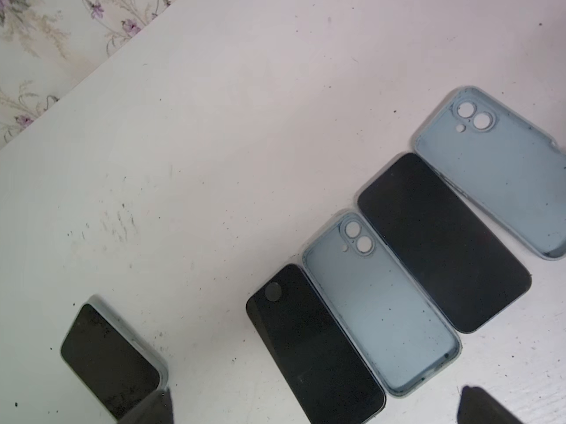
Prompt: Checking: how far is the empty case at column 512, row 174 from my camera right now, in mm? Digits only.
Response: 254

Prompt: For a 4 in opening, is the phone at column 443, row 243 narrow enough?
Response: yes

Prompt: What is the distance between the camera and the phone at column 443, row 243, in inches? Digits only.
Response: 10.1

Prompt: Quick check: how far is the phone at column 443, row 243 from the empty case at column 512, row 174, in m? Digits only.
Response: 0.080

